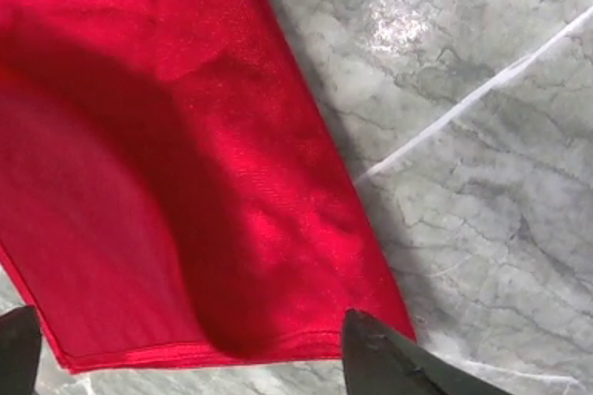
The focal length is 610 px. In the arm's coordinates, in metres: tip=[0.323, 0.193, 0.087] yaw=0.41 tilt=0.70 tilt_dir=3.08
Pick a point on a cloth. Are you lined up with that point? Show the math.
Cloth: pixel (133, 144)
Going straight down, the gripper lands at: (320, 214)
Offset right in the picture: about -0.080 m
Offset up in the picture: about 0.004 m
Picture right, in the arm's axes = (cos(yaw), sin(yaw)) = (cos(0.41), sin(0.41)) = (0.917, 0.399)
Picture up, in the arm's axes = (-sin(yaw), cos(yaw)) = (-0.399, 0.917)
Move = offset right * picture right + offset up * picture up = -0.080 * (0.917, 0.399) + 0.004 * (-0.399, 0.917) = (-0.075, -0.028) m
Goal = tip + move = (0.323, 0.193) + (-0.075, -0.028) = (0.248, 0.165) m
Length of the move = sqrt((-0.075)^2 + (-0.028)^2) = 0.080 m
Lined up (within 0.02 m)? 0.080 >= 0.02, so no
